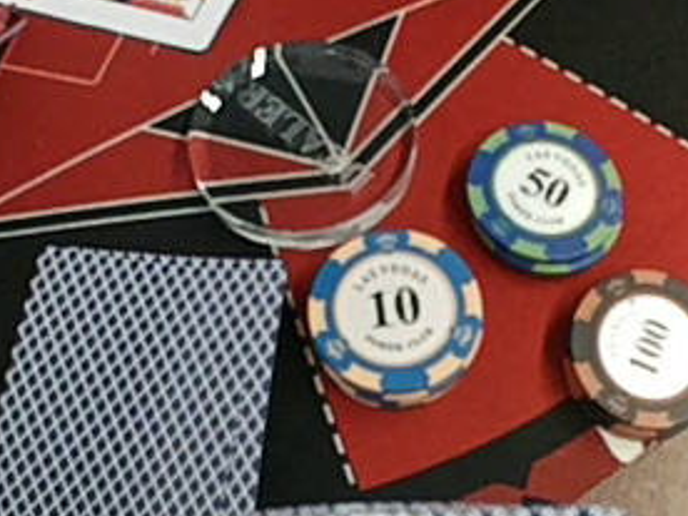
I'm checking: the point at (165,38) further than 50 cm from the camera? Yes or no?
No.
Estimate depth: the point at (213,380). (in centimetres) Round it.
20
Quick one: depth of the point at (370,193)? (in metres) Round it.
0.22
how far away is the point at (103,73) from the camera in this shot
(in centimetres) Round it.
24
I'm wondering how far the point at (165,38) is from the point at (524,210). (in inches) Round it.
5
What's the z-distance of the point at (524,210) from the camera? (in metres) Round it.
0.20
